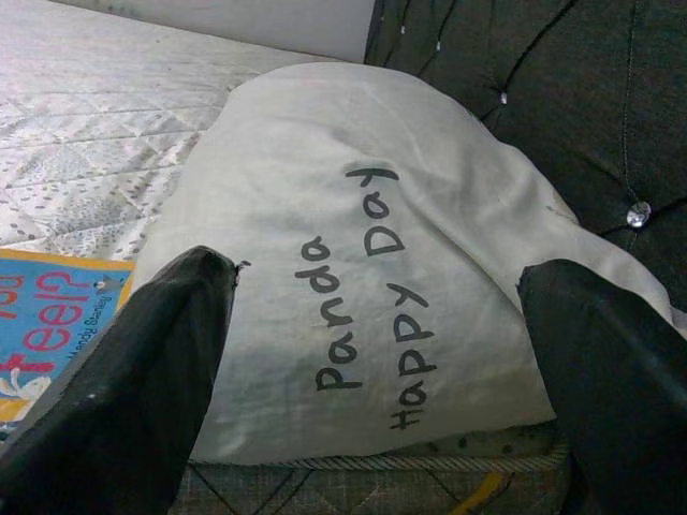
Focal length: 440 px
**Question:** the depth at point (287, 196) (centimeters)? Digits only.
**Answer:** 26.7

**Question:** the depth at point (643, 48) (centimeters)? Digits only.
**Answer:** 31.4

**Question:** the depth at point (418, 44) (centimeters)? Digits only.
**Answer:** 84.1

**Question:** the depth at point (574, 364) (centimeters)? Digits only.
**Answer:** 8.0

**Question:** the depth at point (218, 229) (centimeters)? Digits only.
**Answer:** 26.0

**Question:** the depth at point (296, 407) (centimeters)? Digits only.
**Answer:** 23.5

**Question:** Camera-to-point (172, 145) range (centimeters)? Digits only.
**Answer:** 63.9

**Question:** How far apart are point (418, 44) and point (218, 229) in real space, point to point (centimeters)? Digits only.
**Answer:** 73.1

